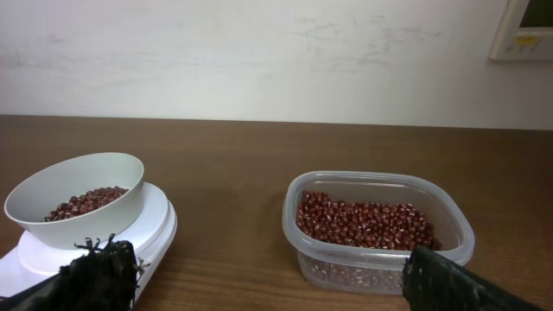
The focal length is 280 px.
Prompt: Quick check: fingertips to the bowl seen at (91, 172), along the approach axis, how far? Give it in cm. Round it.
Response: around 22 cm

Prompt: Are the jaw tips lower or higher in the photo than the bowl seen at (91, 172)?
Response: lower

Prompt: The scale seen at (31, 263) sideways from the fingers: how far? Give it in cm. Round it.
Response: 23 cm to the left

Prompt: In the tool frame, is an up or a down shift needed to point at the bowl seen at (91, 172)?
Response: down

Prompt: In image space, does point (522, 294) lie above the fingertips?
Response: no

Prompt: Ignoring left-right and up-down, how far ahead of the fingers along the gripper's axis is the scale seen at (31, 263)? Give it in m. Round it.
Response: around 0.12 m

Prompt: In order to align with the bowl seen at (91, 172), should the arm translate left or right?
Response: left

